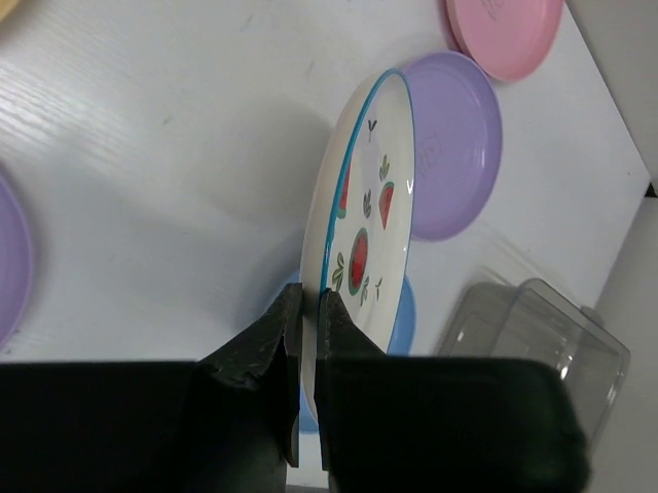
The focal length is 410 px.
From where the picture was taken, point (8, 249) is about 26.7 centimetres away.
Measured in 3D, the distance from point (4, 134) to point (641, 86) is 79.5 centimetres.
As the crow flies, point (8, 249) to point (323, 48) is 29.2 centimetres.
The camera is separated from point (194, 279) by 34.0 centimetres.
